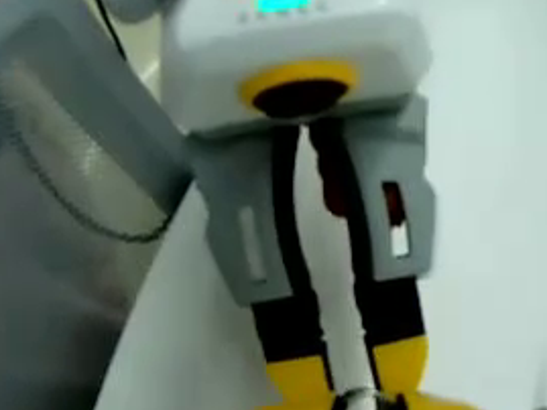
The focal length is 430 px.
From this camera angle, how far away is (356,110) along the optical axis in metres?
0.137

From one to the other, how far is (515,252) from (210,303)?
0.190 metres

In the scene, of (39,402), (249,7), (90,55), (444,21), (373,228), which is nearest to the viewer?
(249,7)

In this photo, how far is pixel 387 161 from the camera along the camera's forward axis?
139 mm

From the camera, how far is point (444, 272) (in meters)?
0.237

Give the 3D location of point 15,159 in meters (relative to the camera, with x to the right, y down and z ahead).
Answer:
(-0.155, -0.025, 0.219)

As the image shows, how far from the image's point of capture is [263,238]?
14.4 cm

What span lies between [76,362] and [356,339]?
0.195 m

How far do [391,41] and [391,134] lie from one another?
0.194ft

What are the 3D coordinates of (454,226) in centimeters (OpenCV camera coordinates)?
(11.2, 1.4, 25.0)

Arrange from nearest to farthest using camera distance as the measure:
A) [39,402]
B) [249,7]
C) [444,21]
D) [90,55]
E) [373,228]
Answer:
[249,7] → [373,228] → [90,55] → [39,402] → [444,21]

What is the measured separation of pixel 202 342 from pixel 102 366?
0.121 meters

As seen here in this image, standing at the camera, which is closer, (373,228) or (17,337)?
(373,228)

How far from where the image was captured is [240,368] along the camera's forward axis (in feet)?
0.731

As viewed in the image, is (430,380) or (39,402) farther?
(39,402)

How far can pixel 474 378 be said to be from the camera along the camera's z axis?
0.207 m

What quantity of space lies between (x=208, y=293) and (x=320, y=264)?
0.067m

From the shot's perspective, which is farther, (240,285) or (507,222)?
(507,222)

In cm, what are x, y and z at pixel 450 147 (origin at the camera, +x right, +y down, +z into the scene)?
(12.1, -4.0, 27.6)

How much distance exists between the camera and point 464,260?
23.9cm

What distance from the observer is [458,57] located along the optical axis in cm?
31.4

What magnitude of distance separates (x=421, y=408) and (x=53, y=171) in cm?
25.7

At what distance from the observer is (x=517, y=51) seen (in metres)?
0.318
